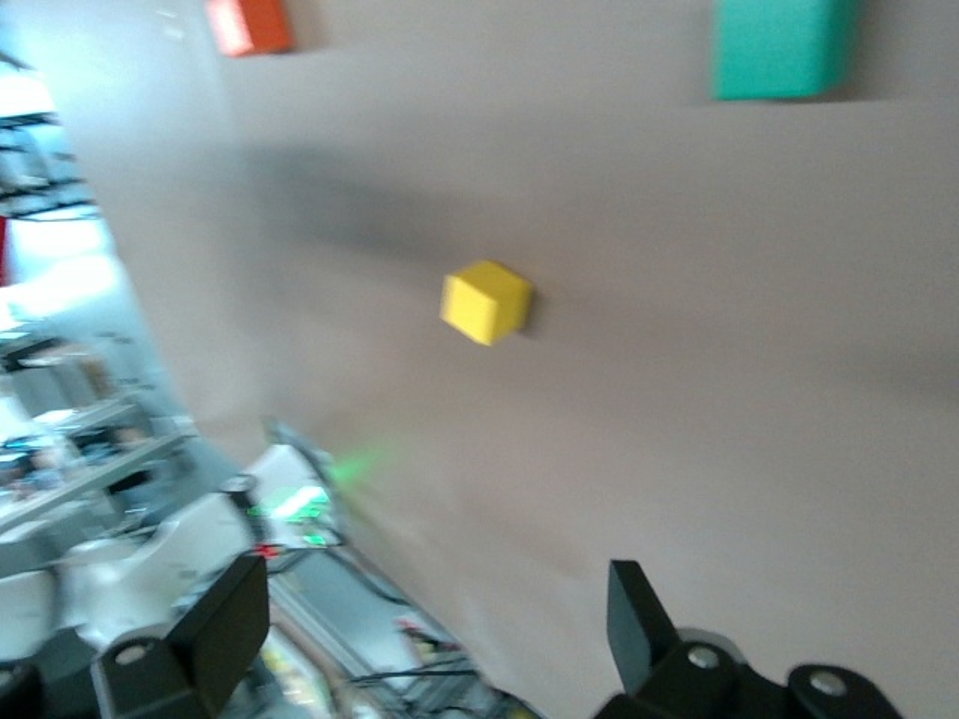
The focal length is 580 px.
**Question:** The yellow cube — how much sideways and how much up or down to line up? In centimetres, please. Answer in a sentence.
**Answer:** Centering the claw on the yellow cube means moving it 1.7 centimeters right and 7.5 centimeters up.

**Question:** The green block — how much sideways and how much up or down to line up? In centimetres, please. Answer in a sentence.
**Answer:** Centering the claw on the green block means moving it 15.0 centimeters right and 19.2 centimeters up.

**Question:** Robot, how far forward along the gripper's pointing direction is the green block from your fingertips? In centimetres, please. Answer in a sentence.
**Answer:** The along-axis distance from the fingertips to the green block works out to 12.3 centimeters.

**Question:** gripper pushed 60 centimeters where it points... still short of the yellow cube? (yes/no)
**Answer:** No.

